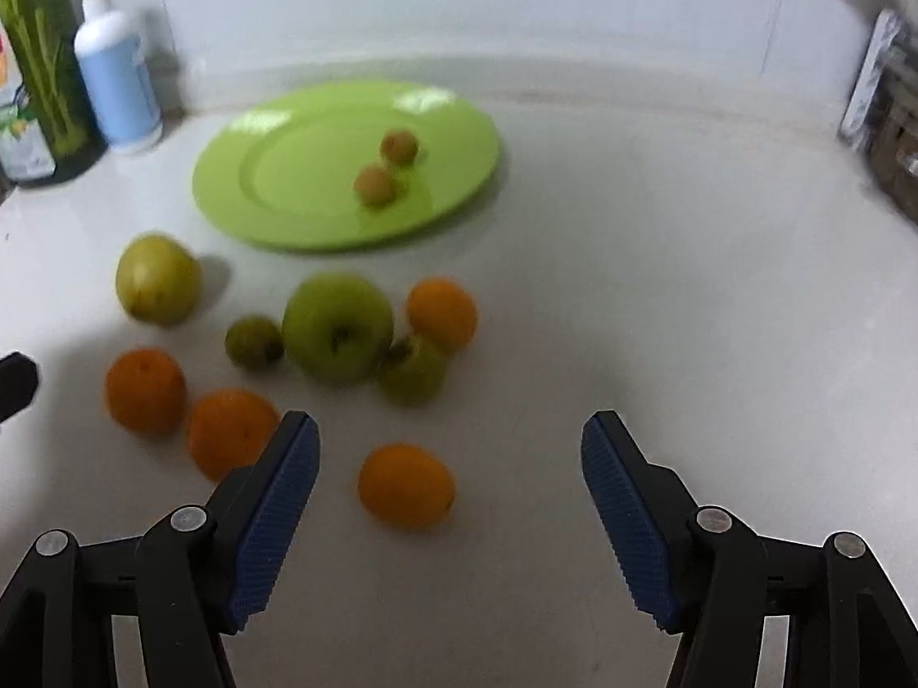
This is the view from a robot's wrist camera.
Which horizontal direction in the camera image points from the green dish-soap bottle at (x=44, y=112) toward the green fruit at (x=336, y=315): right or left? Right
After mirroring the image top-to-bottom, is the green dish-soap bottle at (x=44, y=112) on the left or right side? Left
Would turning the camera to the right make the smaller orange at (x=231, y=423) drift toward the edge of the frame? Yes
